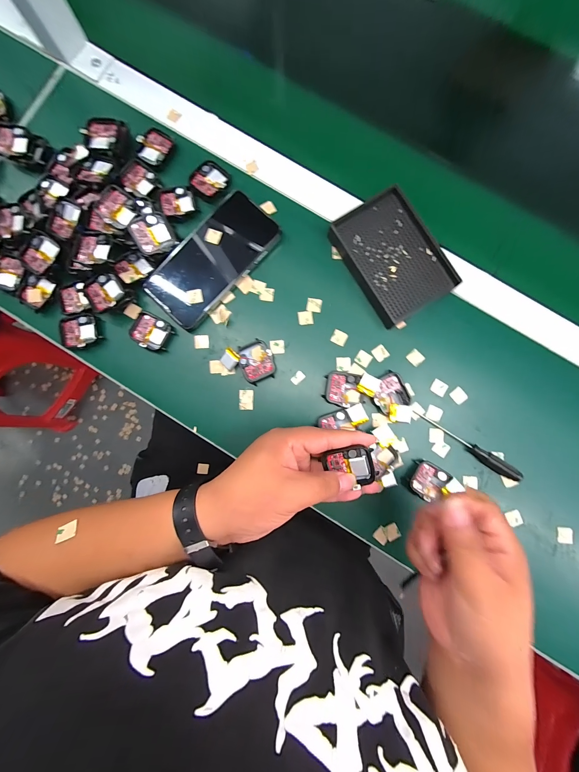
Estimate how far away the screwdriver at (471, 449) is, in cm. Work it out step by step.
Edge pixels: (413, 411), (522, 479)
Actual size across the line of sight ≈ 14.5 cm
Size in pixels = √((522 - 413)² + (479 - 411)²) = 128 px
Focal length ≈ 290 px
Distance = focal length · actual size / size in pixels = 290 · 14.5 / 128 = 32.9 cm
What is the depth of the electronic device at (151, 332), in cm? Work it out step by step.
Edge pixels: (132, 323), (168, 341)
Actual size across the line of sight ≈ 4.7 cm
Size in pixels = √((168 - 132)² + (341 - 323)²) = 40 px
Distance = focal length · actual size / size in pixels = 290 · 4.7 / 40 = 34.1 cm
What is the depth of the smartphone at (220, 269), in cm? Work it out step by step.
Edge pixels: (260, 209), (163, 310)
Actual size across the line of sight ≈ 16.4 cm
Size in pixels = √((260 - 163)² + (310 - 209)²) = 140 px
Distance = focal length · actual size / size in pixels = 290 · 16.4 / 140 = 34.0 cm
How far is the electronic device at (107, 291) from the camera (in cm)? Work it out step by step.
Edge pixels: (89, 301), (122, 285)
Actual size across the line of sight ≈ 4.2 cm
Size in pixels = √((122 - 89)² + (301 - 285)²) = 37 px
Distance = focal length · actual size / size in pixels = 290 · 4.2 / 37 = 32.9 cm
